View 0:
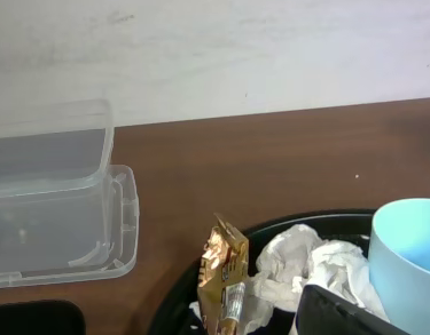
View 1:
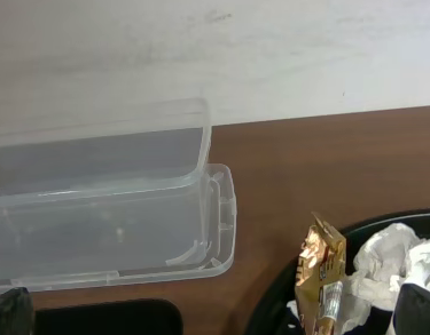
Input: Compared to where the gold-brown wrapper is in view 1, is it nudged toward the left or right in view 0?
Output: left
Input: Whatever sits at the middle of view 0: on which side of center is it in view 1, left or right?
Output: right
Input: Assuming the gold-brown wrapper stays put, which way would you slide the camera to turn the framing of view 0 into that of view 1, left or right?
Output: left
